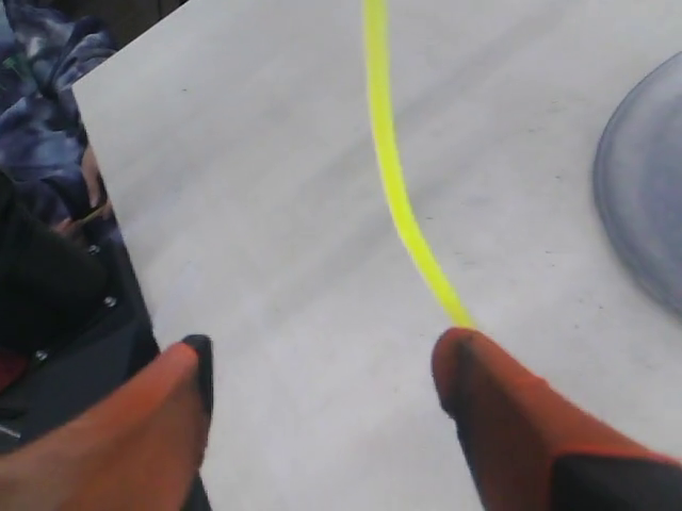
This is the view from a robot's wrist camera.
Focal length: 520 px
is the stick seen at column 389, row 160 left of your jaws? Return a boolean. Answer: false
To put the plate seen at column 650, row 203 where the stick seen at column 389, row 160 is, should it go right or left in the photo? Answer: left
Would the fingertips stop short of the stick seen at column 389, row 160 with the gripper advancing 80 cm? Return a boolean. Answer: false
